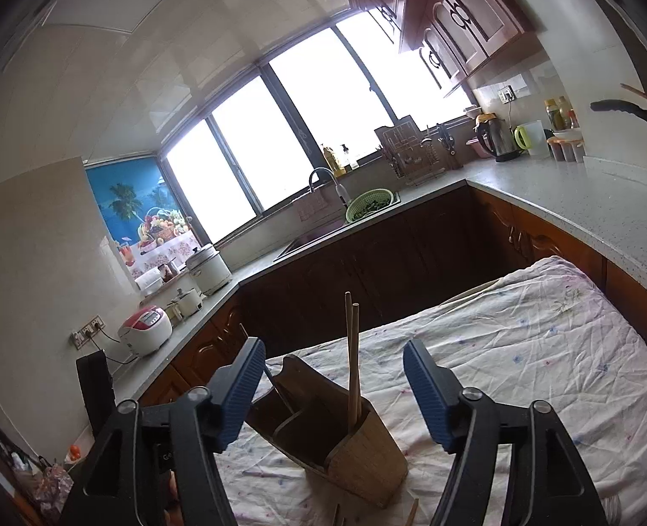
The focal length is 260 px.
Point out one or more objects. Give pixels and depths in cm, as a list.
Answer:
- holder (348, 441): 16.6 cm
- chopsticks (353, 365): 17.6 cm

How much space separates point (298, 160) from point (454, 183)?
4.179 feet

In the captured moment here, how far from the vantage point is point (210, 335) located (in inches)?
48.81

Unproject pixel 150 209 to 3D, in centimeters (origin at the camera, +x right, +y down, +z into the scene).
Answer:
(-150.7, -47.4, 188.9)

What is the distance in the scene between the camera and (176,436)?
56 millimetres

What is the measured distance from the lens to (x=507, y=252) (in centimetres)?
85.8

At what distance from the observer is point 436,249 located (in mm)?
1236

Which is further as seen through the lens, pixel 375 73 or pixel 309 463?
pixel 375 73

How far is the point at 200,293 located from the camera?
1828 millimetres

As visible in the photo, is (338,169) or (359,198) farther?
(338,169)

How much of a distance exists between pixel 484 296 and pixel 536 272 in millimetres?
118

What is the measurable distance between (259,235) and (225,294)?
0.746m

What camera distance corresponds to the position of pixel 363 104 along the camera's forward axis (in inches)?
66.26

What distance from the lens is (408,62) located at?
145.5cm

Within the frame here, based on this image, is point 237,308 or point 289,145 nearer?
point 237,308

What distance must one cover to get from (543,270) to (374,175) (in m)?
1.437

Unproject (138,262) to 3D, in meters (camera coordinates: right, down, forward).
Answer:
(-1.409, -0.020, 1.635)

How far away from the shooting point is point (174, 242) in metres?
2.061
